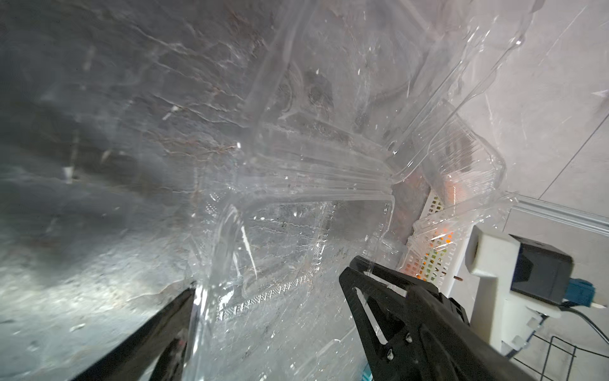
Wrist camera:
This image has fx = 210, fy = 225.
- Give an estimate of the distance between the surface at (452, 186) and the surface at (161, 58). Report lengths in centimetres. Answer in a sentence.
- A straight line from the surface at (452, 186) to the surface at (161, 58) would be 60.2 centimetres long.
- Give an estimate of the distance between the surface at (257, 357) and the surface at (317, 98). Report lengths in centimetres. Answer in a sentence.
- A straight line from the surface at (257, 357) to the surface at (317, 98) would be 22.8 centimetres long.
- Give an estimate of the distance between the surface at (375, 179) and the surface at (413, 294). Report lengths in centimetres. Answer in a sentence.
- A straight line from the surface at (375, 179) to the surface at (413, 294) would be 20.9 centimetres long.
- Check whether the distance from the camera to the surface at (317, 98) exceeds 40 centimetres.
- No
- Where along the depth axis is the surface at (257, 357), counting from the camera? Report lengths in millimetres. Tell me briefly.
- The depth of the surface at (257, 357) is 203 millimetres.
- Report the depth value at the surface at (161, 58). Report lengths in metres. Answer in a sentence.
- The z-distance from the camera to the surface at (161, 58) is 0.093 metres.
